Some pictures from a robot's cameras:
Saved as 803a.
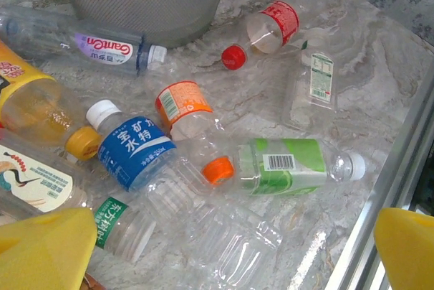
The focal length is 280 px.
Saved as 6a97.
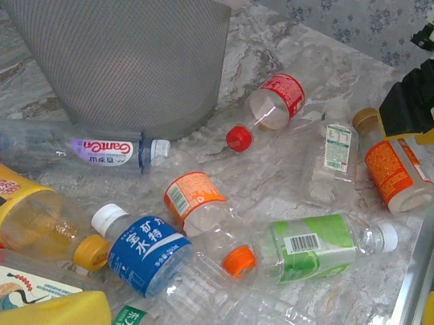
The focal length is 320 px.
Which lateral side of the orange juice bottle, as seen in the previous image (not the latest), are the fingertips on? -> right
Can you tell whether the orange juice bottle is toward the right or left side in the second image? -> left
